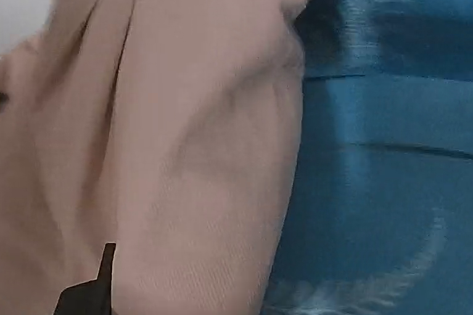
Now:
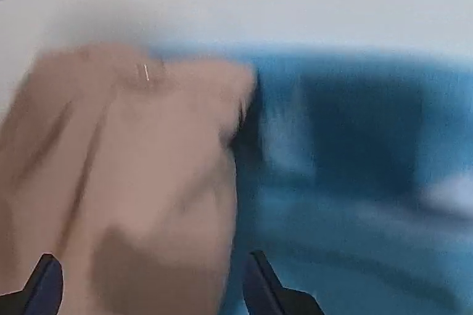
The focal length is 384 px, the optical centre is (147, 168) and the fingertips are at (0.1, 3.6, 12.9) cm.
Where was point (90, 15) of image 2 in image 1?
out of view
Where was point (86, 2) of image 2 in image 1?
out of view
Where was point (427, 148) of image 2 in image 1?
out of view
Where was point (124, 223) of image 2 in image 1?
[159, 126]
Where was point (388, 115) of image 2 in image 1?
out of view
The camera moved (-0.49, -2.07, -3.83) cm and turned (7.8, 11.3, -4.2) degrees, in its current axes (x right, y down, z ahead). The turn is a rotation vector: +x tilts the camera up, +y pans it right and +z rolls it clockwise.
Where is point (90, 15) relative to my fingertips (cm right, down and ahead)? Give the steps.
Same point in image 1: out of view, so can't triangulate
Depth ≈ 24.4 cm
Right of the camera ≈ -3.9 cm
Down from the camera ≈ -10.4 cm
Offset = (right, down, depth) − fingertips = (-3.9, -10.4, 24.4) − (0.1, 3.6, 12.9) = (-4.0, -14.0, 11.5) cm
Is that point where the fingertips would close? no
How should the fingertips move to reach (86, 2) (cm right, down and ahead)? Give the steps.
Same point in image 1: out of view, so can't triangulate
Depth ≈ 23.4 cm
Right of the camera ≈ -4.0 cm
Down from the camera ≈ -11.0 cm
Offset = (right, down, depth) − fingertips = (-4.0, -11.0, 23.4) − (0.1, 3.6, 12.9) = (-4.1, -14.6, 10.5) cm
Is that point where the fingertips would close? no
